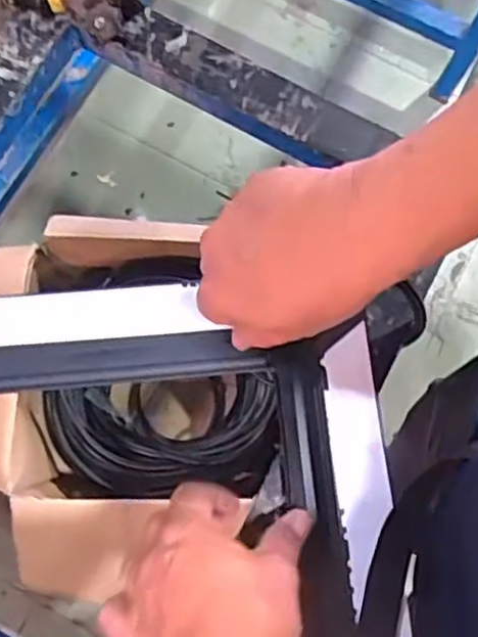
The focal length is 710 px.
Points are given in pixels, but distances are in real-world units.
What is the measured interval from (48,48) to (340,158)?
0.24m

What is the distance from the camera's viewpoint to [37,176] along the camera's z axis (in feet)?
4.53

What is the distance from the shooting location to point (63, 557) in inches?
42.20

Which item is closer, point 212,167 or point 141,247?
point 141,247

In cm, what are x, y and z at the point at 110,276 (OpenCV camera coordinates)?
(-22.8, -7.5, 126.4)

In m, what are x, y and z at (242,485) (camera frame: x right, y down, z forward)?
(0.005, 0.259, 1.131)

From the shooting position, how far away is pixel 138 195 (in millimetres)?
1391

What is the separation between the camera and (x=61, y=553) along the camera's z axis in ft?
3.50

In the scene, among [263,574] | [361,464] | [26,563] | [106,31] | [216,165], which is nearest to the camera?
[263,574]

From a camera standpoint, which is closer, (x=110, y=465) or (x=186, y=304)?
(x=186, y=304)

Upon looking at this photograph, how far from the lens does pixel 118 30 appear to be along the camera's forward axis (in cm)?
52.4

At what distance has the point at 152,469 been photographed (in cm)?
111.6

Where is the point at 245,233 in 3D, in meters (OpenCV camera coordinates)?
(0.003, -0.043, 0.360)

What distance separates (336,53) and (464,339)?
0.64 meters

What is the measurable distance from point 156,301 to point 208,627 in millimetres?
190

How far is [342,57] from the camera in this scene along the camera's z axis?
146.3cm

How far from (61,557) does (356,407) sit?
0.77 metres

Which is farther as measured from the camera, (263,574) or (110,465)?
(110,465)

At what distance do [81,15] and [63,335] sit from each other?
25.2cm

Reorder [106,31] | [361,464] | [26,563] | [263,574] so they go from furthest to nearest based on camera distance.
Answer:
[26,563] → [106,31] → [361,464] → [263,574]

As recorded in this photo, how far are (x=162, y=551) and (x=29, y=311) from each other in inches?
6.57

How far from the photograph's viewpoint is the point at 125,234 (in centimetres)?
112.5

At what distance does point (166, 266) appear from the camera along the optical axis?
1245mm
